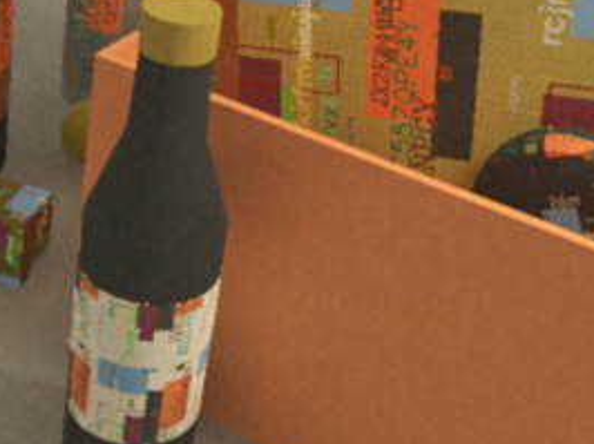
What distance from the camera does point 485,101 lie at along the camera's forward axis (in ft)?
1.847

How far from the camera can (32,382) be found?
59.2 cm

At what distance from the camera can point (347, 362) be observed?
53.7cm

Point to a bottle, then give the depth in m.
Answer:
[148, 273], 0.464 m

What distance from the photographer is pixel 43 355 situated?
23.99 inches

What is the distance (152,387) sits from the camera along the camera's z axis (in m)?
0.498

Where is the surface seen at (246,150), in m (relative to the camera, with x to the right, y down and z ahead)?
(-0.022, -0.031, 0.511)

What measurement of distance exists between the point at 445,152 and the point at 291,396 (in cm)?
13.7

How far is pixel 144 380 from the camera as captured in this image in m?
0.495

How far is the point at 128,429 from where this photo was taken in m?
0.509

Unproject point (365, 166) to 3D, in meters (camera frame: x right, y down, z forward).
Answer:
(0.028, -0.023, 0.488)

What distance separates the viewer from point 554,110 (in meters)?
0.555
